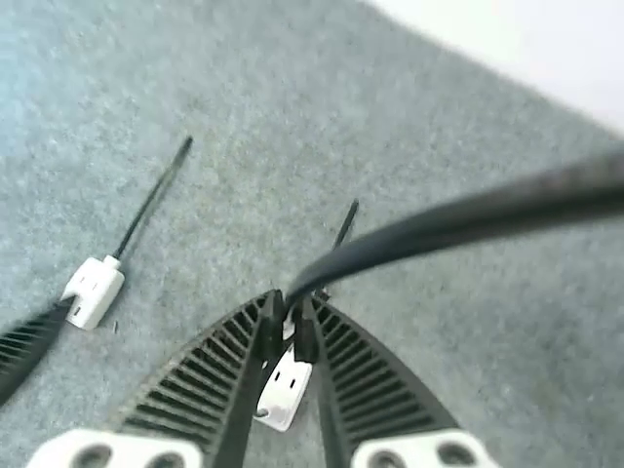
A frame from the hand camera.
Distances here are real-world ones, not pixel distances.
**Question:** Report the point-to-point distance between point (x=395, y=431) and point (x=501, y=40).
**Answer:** 40.6 centimeters

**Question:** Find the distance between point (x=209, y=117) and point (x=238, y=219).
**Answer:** 10.9 centimeters

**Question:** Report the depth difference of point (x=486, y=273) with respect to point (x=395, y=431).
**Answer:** 26.5 centimeters

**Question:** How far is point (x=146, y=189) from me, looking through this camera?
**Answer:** 38.5 centimeters

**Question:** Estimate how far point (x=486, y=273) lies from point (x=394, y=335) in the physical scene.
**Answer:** 8.8 centimeters

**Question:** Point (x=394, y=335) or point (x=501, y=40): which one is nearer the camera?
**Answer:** point (x=394, y=335)

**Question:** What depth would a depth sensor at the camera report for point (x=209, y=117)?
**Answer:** 40.9 centimeters

